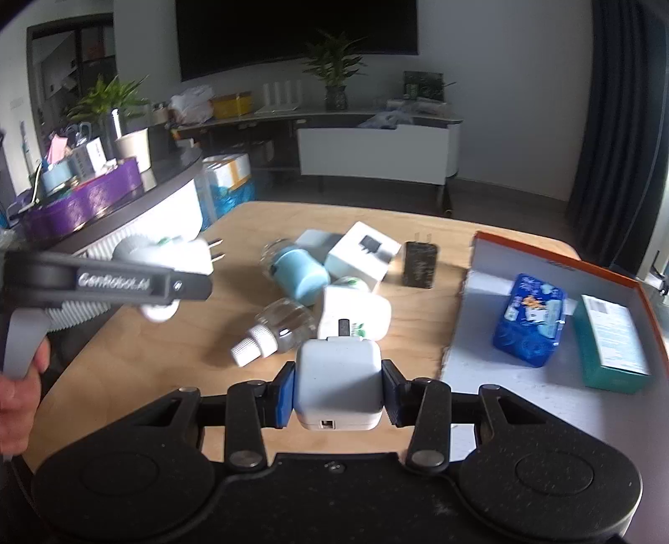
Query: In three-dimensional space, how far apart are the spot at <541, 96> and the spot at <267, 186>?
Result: 151.8 centimeters
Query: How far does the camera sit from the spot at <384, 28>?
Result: 104.5 centimeters
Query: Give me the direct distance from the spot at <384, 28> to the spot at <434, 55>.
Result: 27.0 centimeters
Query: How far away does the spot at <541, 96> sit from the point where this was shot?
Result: 103.2 centimeters
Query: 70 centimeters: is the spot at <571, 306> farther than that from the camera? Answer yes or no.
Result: no
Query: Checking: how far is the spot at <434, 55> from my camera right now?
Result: 110.8 centimeters
